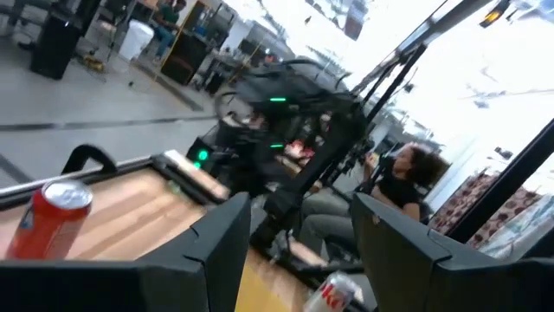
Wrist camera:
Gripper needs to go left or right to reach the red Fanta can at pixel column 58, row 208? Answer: left
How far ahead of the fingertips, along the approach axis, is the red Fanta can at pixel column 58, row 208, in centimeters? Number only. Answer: 20.0
